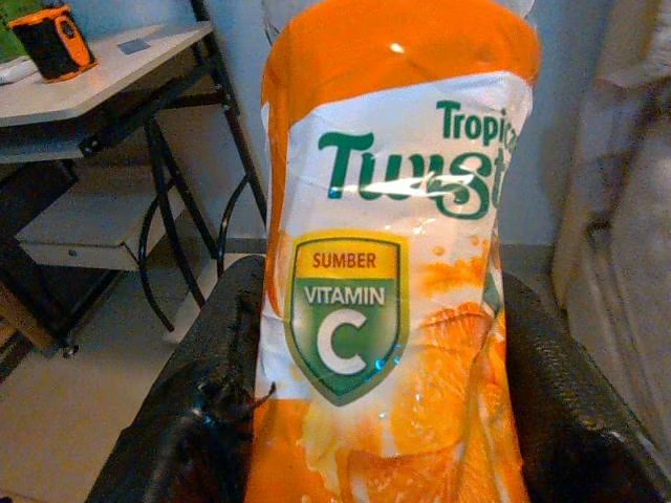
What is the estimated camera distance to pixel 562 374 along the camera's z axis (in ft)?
0.198

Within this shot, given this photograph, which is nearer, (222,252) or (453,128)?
(453,128)

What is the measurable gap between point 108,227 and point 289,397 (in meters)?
1.018

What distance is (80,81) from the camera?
0.637 metres

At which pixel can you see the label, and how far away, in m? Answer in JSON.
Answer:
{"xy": [388, 263], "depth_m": 0.060}

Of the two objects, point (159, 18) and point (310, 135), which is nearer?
point (310, 135)

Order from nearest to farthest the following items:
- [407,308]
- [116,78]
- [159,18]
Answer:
[407,308]
[116,78]
[159,18]

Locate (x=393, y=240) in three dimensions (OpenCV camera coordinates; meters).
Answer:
(0.008, -0.001, 0.060)

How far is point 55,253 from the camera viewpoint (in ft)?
3.230

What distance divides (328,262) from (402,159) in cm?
1.8

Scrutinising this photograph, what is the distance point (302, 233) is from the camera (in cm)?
6.2

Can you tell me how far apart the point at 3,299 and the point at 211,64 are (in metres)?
0.746

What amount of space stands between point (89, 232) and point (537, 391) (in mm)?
1067

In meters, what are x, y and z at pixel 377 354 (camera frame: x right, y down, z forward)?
(0.006, 0.015, 0.059)

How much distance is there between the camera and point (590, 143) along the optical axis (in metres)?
0.645

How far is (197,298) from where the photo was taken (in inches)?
30.46

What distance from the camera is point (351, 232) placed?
6.1 centimetres

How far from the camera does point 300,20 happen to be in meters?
0.063
